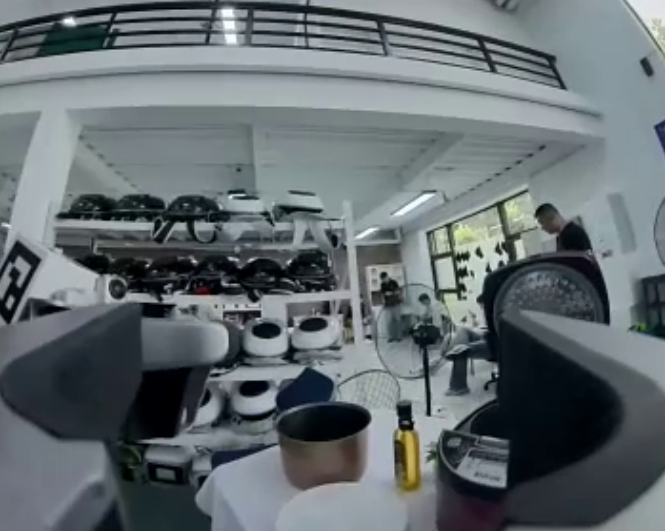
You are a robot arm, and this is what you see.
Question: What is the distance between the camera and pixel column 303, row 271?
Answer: approx. 1.83 meters

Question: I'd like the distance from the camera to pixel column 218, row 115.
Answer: approx. 1.68 meters

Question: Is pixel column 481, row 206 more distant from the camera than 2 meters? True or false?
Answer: true

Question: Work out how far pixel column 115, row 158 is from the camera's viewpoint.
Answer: approx. 2.64 meters

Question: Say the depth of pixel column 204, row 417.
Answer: approx. 1.63 meters

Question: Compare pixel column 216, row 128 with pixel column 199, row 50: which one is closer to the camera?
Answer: pixel column 199, row 50

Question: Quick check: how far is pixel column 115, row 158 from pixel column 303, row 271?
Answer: approx. 2.74 meters

